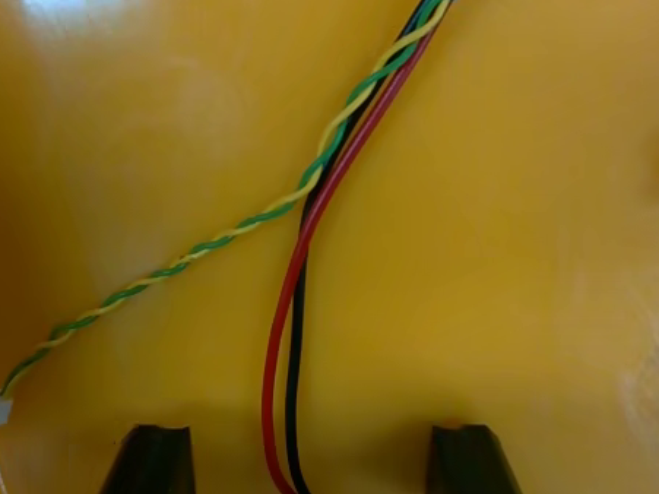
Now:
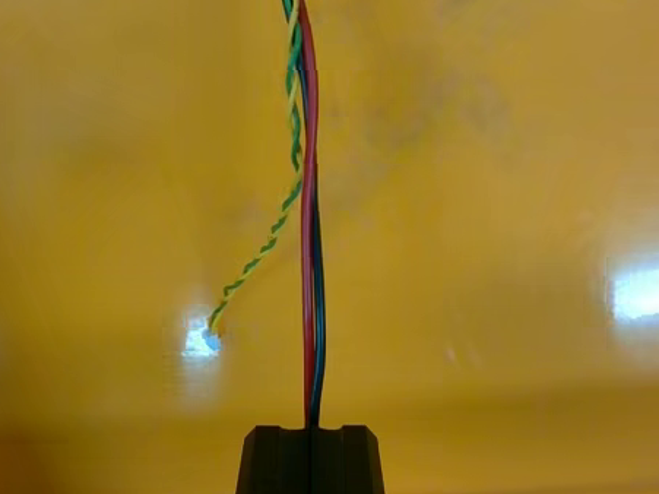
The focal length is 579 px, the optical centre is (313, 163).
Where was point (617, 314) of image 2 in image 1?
out of view
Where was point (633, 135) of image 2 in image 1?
out of view
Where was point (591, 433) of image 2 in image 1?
out of view
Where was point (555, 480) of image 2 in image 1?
out of view
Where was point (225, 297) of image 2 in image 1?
out of view
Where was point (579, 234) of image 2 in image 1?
out of view
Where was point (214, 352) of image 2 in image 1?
out of view
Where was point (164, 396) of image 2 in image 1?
out of view
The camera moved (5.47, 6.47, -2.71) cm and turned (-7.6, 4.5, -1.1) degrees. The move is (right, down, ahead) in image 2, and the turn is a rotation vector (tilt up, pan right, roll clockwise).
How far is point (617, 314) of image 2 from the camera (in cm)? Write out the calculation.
Same point in image 1: out of view, so can't triangulate
Estimated depth ≈ 15.6 cm
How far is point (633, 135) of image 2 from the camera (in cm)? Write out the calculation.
Same point in image 1: out of view, so can't triangulate
Estimated depth ≈ 13.8 cm
